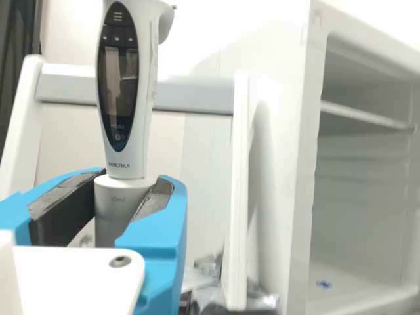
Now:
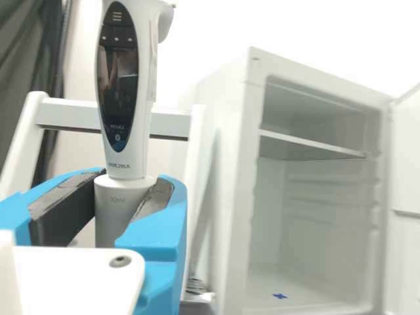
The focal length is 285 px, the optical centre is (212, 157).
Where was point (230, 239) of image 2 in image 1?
[292, 233]
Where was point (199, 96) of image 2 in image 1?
[225, 64]
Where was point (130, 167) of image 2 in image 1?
moved
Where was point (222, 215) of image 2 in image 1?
[277, 205]
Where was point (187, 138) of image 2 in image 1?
[231, 115]
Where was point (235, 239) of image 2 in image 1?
[297, 233]
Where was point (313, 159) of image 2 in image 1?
[341, 134]
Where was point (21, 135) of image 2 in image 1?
[20, 114]
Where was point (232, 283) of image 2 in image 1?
[295, 283]
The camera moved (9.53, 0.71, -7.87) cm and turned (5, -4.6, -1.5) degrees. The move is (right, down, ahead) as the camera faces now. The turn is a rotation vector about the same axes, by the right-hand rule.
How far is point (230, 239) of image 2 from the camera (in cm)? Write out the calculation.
Same point in image 1: (292, 233)
Lens distortion: small
Corrected for the turn = (292, 233) rotated by (-5, 4.6, 1.5) degrees = (318, 265)
Parallax in x = 318 - 230 = 88 px
Pixels from centre = 318 - 212 = 106 px
Depth = (focal length * move right - pixels from centre * move ahead) / parallax = (285 * 9.53 - 106 * (-7.87)) / 88 = (2716.05 - (-834.22)) / 88 = 3550.27 / 88 = 40.3 cm
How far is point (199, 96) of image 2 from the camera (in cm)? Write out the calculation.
Same point in image 1: (225, 64)
Lens distortion: small
Corrected for the turn = (225, 64) rotated by (-5, 4.6, 1.5) degrees = (250, 91)
Parallax in x = 250 - 199 = 51 px
Pixels from centre = 250 - 212 = 38 px
Depth = (focal length * move right - pixels from centre * move ahead) / parallax = (285 * 9.53 - 38 * (-7.87)) / 51 = (2716.05 - (-299.06)) / 51 = 3015.11 / 51 = 59.1 cm
